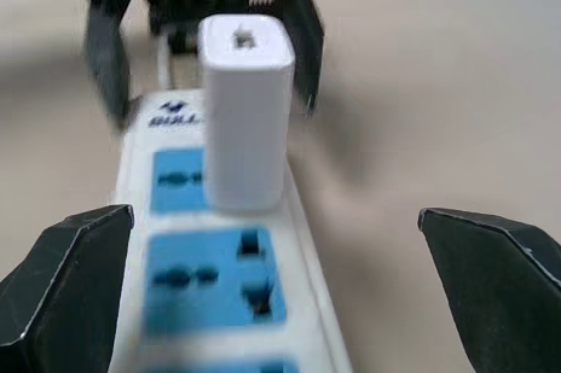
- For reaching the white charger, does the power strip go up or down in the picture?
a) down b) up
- b) up
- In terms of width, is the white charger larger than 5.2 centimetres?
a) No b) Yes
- a) No
